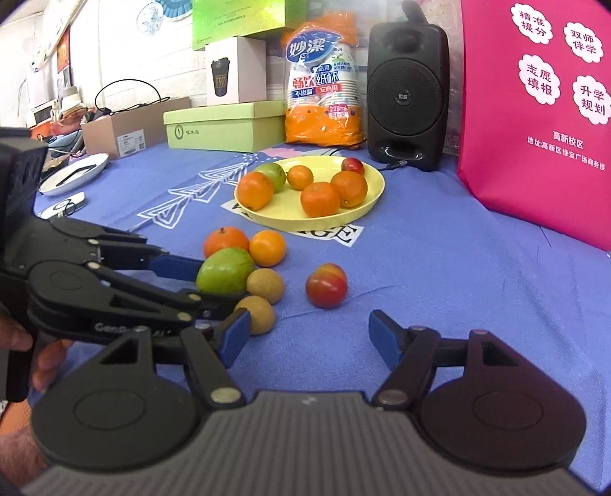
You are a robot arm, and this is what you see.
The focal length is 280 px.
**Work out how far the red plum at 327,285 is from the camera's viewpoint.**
7.4 inches

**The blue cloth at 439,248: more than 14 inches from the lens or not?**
no

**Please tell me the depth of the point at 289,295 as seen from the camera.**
8.4 inches

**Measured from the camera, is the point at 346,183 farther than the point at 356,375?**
yes

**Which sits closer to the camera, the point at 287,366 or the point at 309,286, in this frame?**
the point at 287,366

